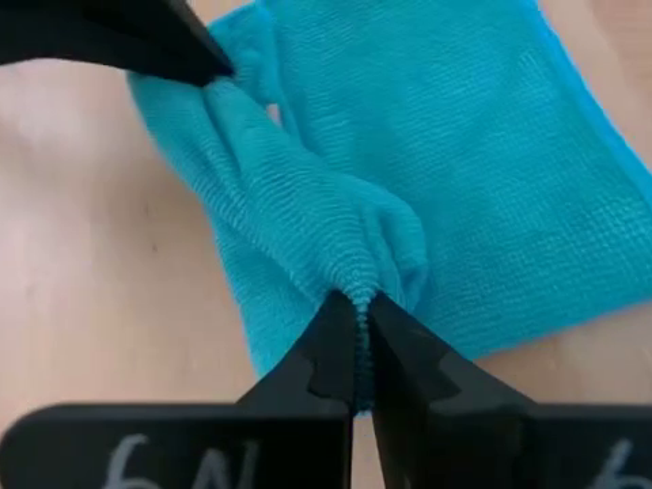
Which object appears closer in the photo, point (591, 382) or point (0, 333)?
point (591, 382)

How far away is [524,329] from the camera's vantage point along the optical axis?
4.57 inches

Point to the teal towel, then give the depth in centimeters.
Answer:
(470,178), 13.2 centimeters

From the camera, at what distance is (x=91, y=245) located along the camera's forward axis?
0.18 meters

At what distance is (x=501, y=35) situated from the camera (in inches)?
5.54

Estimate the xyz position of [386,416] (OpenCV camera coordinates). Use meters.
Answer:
(0.011, 0.031, 0.080)

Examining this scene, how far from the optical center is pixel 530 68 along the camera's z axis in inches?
5.30

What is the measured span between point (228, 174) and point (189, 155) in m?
0.02

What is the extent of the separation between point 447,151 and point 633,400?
0.272 ft

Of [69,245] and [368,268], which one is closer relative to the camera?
[368,268]

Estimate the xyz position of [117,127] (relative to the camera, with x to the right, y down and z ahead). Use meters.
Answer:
(-0.089, -0.050, 0.186)

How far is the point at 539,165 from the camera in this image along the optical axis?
126 mm

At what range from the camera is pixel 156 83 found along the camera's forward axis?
0.542 feet

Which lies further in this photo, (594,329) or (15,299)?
(15,299)

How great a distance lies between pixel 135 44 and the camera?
15.1cm

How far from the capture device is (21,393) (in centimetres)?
17.1

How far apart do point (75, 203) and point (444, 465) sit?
0.601ft

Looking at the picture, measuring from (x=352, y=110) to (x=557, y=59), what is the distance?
6.5cm
